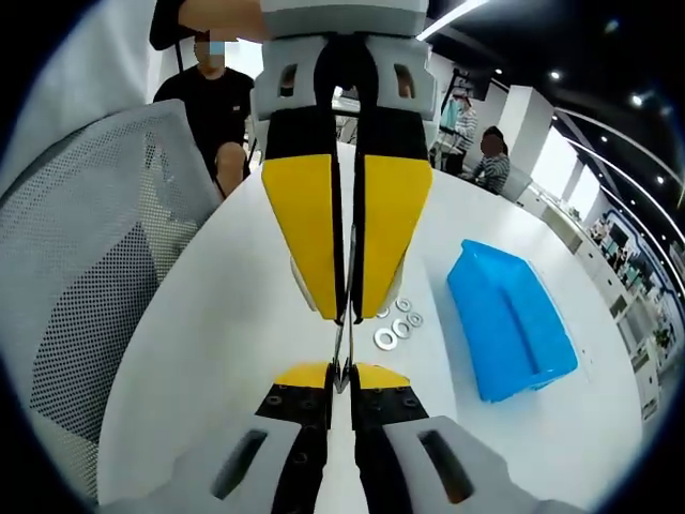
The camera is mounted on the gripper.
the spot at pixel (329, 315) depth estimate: 2.4 inches.
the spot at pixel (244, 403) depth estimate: 4.4 inches.
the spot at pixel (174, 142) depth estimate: 7.1 inches.
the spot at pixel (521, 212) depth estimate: 27.4 inches.
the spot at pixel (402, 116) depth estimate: 2.5 inches.
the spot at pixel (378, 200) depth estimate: 2.3 inches.
